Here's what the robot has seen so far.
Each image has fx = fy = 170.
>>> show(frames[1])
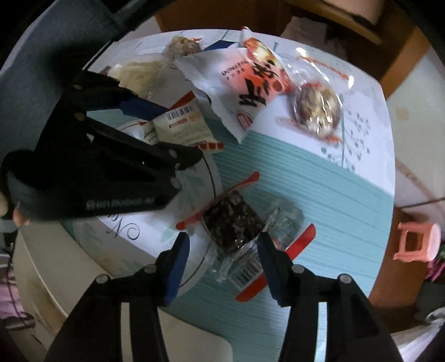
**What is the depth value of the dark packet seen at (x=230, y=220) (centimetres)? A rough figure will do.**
13

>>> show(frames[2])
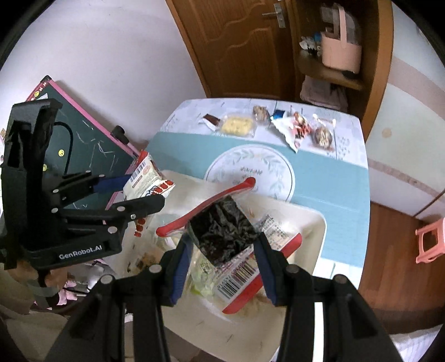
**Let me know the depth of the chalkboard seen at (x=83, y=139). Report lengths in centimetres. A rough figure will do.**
52

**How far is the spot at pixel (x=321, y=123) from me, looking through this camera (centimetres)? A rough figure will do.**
39

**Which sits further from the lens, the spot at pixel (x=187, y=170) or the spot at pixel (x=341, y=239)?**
spot at pixel (x=187, y=170)

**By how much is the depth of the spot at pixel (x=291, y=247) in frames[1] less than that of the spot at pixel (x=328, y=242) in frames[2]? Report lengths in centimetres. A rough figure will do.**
13

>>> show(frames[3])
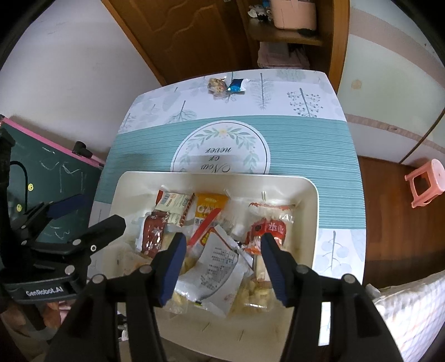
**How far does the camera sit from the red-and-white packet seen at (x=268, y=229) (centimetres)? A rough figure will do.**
21

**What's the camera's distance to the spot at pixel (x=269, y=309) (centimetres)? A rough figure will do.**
20

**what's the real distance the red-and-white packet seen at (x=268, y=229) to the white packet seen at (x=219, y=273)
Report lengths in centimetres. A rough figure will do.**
8

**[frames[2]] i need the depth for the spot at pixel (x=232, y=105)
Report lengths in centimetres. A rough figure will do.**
52

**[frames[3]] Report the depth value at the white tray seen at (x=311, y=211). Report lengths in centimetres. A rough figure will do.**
19

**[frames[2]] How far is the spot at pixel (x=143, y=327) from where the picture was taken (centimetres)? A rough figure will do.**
4

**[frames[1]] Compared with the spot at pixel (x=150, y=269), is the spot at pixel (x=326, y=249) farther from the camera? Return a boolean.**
true

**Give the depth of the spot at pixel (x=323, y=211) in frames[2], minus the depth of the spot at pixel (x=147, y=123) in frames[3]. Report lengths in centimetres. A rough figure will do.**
-15

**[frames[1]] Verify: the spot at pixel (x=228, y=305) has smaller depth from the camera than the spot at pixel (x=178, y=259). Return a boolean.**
false

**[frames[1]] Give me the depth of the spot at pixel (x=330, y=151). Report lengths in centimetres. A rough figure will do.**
14

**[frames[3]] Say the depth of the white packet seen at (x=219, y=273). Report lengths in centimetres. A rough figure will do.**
19

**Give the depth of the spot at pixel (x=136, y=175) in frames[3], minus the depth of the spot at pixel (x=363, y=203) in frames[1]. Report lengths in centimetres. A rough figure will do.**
14

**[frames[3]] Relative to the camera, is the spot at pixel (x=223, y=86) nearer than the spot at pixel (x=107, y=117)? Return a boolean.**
true

